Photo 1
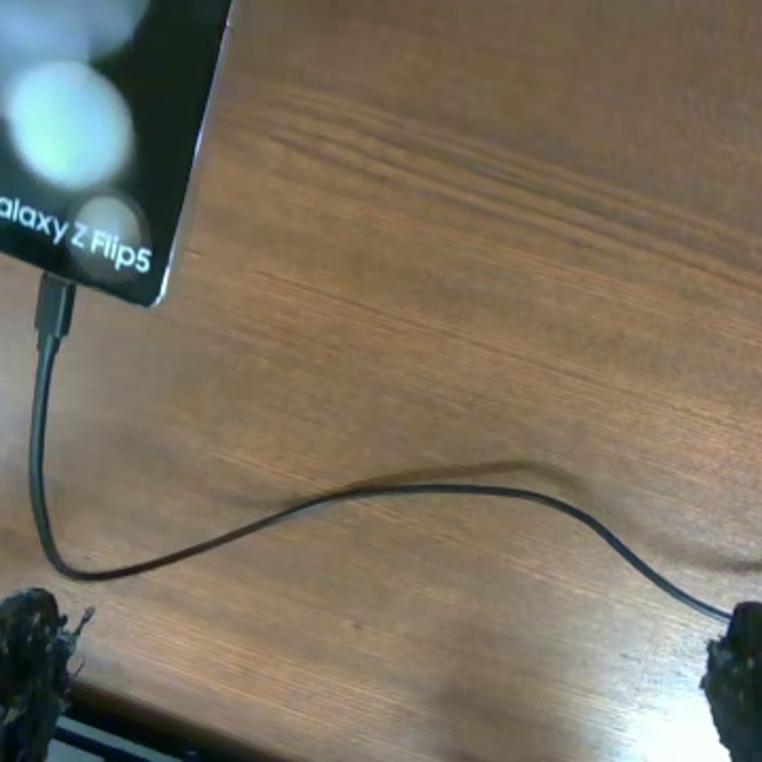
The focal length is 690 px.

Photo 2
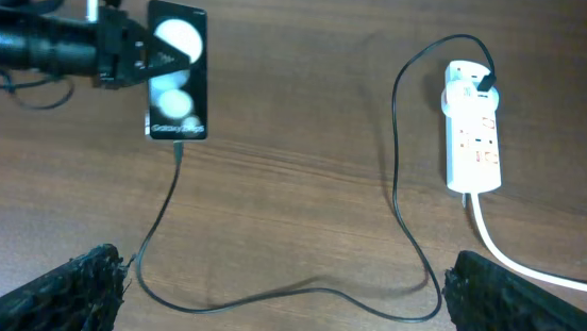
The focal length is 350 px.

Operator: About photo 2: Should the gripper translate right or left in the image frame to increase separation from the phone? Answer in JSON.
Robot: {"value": "right"}
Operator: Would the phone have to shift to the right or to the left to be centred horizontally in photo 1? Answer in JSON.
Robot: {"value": "right"}
